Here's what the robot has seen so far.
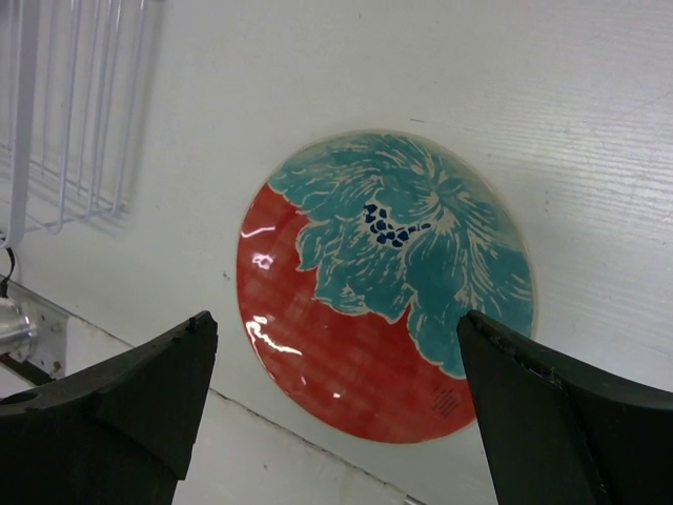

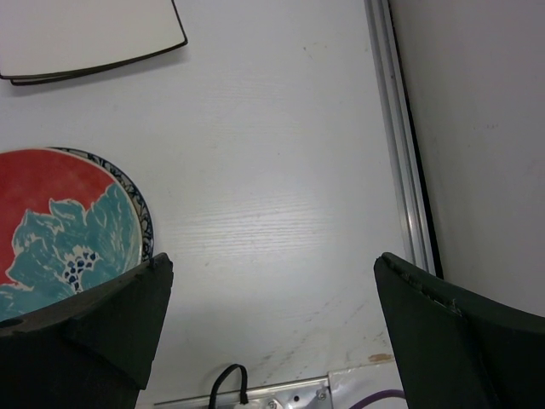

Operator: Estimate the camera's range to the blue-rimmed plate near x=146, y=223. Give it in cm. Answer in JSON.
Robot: {"estimate_cm": 34.9}
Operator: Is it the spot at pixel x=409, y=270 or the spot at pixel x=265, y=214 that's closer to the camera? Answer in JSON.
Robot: {"estimate": "spot at pixel x=409, y=270"}
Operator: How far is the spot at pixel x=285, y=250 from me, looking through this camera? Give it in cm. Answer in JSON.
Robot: {"estimate_cm": 42.4}
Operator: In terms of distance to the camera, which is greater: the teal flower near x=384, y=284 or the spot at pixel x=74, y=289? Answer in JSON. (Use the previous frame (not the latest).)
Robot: {"estimate": "spot at pixel x=74, y=289"}
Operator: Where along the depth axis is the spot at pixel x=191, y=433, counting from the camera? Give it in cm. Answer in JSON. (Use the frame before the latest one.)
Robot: {"estimate_cm": 12.3}
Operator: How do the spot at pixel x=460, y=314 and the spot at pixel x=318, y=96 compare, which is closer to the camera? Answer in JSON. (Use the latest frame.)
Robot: {"estimate": "spot at pixel x=460, y=314"}
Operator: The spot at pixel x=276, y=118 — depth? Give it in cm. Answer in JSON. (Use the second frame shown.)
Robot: {"estimate_cm": 45.5}
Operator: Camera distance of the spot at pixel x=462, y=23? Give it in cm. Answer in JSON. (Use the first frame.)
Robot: {"estimate_cm": 24.7}
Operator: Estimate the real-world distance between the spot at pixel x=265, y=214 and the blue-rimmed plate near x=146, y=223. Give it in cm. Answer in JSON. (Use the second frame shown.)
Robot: {"estimate_cm": 14.4}
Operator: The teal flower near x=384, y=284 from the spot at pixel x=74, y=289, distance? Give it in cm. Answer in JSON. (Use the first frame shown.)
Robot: {"estimate_cm": 37.0}
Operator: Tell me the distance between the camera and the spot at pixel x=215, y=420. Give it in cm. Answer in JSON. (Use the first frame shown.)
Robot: {"estimate_cm": 38.9}
